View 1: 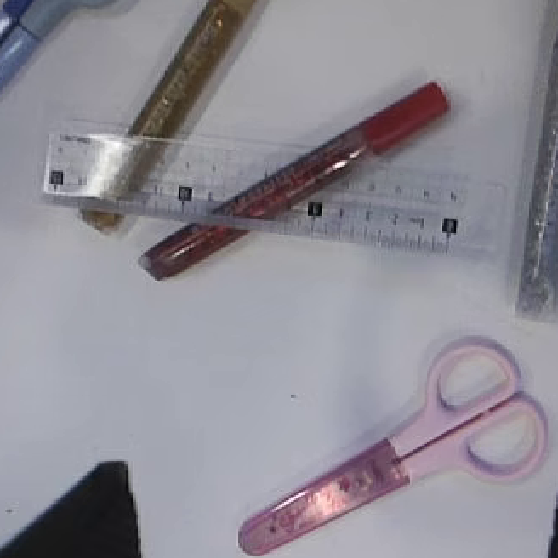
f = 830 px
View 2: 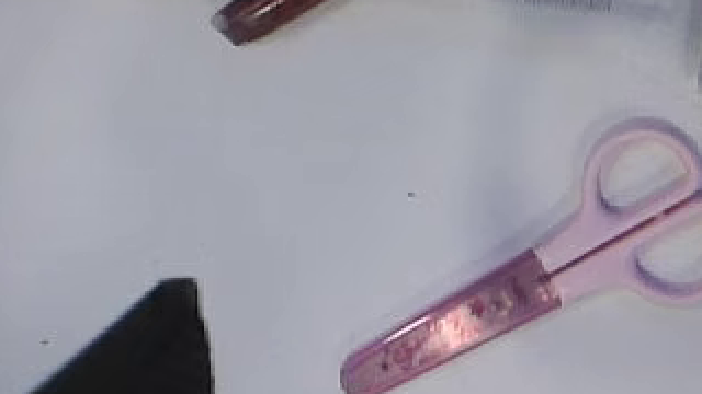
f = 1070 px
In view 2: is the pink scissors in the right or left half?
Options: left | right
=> right
